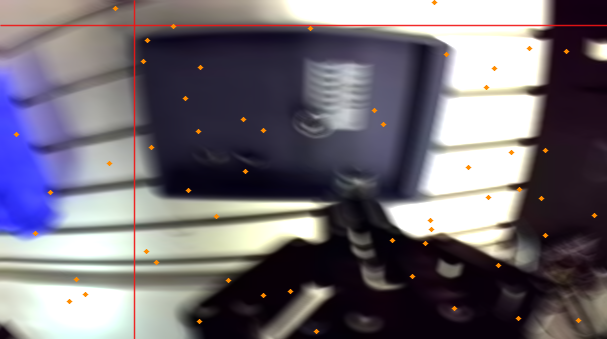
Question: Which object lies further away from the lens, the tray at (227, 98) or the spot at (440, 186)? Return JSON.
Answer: {"estimate": "spot at (440, 186)"}

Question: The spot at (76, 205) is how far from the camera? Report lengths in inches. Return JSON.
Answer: {"estimate_in": 11.9}

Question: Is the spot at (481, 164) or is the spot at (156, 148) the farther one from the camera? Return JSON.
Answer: {"estimate": "spot at (481, 164)"}

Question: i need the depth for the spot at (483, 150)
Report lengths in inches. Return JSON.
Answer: {"estimate_in": 10.6}

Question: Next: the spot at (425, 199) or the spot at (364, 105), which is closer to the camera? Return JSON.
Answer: {"estimate": "spot at (364, 105)"}

